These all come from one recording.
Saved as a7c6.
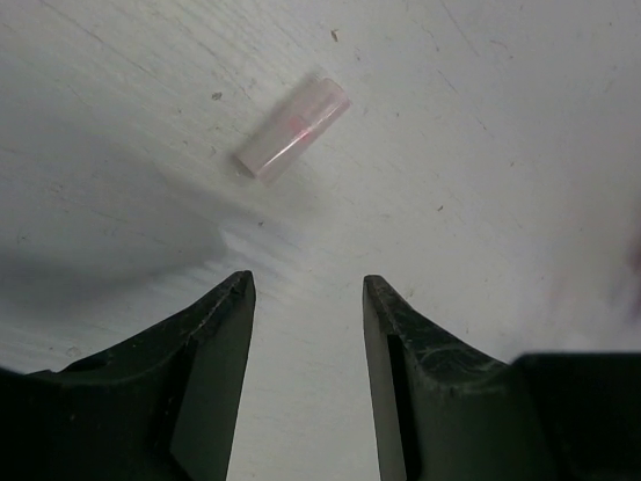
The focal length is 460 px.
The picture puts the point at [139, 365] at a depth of 7 centimeters.
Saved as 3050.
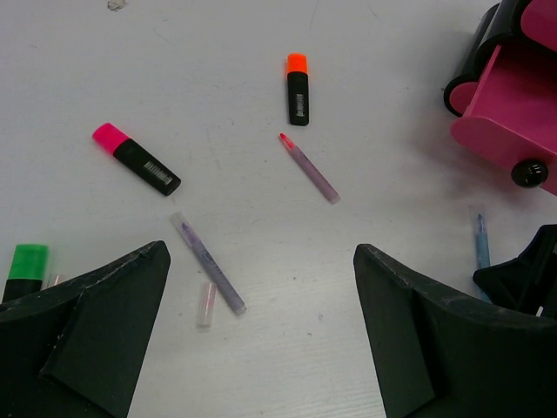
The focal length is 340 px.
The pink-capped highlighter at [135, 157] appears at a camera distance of 35 centimeters.
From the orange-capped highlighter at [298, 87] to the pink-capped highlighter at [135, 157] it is 21 centimeters.
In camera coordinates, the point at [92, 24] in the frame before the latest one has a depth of 11 centimeters.
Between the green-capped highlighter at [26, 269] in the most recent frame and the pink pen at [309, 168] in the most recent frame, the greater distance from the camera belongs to the pink pen.
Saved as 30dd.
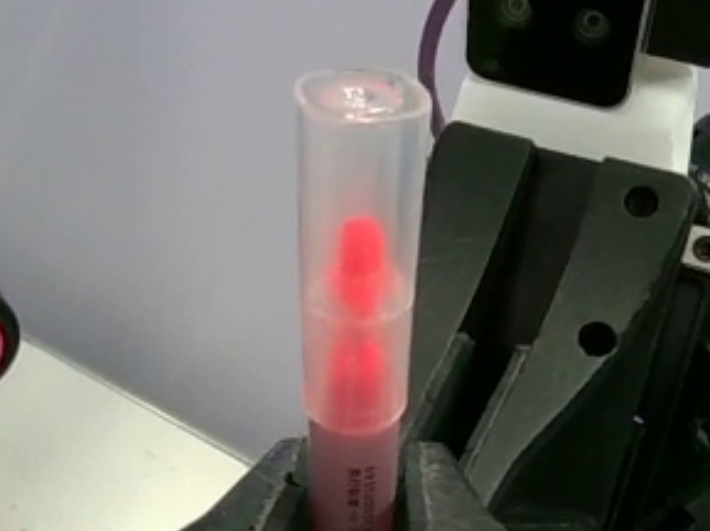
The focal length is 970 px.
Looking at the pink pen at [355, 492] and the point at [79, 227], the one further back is the point at [79, 227].
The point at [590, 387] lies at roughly 18 centimeters from the camera.
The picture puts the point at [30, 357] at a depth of 73 centimeters.
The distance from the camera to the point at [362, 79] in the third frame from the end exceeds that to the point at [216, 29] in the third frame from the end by 3 centimeters.
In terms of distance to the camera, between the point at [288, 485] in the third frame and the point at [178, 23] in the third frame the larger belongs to the point at [178, 23] in the third frame.
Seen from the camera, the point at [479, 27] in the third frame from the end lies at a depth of 17 centimeters.
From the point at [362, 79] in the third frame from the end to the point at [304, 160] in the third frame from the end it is 3 centimeters.
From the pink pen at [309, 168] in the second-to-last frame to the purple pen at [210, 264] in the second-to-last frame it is 16 centimeters.
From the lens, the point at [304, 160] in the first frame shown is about 16 centimeters away.
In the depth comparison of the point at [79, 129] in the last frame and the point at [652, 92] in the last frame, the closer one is the point at [652, 92] in the last frame.
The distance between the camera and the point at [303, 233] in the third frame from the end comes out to 17 centimeters.
